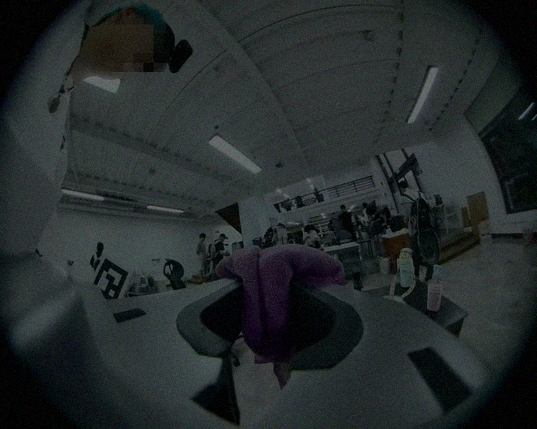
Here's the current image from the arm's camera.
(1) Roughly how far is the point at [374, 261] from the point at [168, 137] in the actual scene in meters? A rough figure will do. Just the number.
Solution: 4.5
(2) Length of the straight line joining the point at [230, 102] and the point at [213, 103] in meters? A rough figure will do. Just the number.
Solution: 0.2
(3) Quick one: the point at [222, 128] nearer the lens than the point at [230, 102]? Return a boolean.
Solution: false
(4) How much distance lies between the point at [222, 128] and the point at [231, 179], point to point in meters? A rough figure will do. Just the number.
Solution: 1.6
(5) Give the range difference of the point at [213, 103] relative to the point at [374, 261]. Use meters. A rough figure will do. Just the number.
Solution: -1.0
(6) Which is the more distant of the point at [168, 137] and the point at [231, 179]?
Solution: point at [231, 179]
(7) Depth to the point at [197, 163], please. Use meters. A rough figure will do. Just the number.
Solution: 2.3
